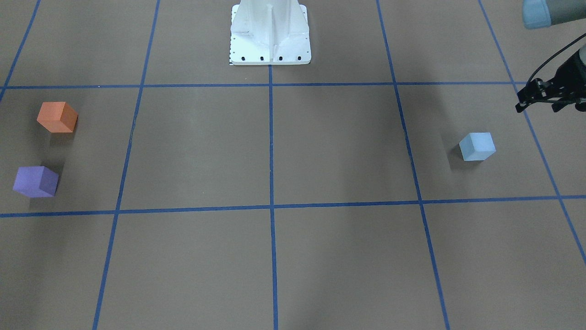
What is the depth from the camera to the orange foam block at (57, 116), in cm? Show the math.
Edge pixels: (57, 101), (57, 132)
Actual span ≈ 8.5 cm
Apparent span = 132 − 101 = 31 px
Focal length ≈ 320 px
Depth = focal length × actual span / apparent span = 320 × 8.5 / 31 = 87.7 cm
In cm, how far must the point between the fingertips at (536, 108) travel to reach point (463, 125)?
20.8
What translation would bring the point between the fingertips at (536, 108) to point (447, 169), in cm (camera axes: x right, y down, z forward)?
-15.3, 15.1, 12.9
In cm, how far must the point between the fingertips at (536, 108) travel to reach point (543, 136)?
26.5
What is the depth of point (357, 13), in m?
1.140
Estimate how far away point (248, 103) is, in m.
0.963
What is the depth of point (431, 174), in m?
0.891
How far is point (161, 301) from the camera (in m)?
0.728
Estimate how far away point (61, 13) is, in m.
1.074
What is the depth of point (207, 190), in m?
0.844
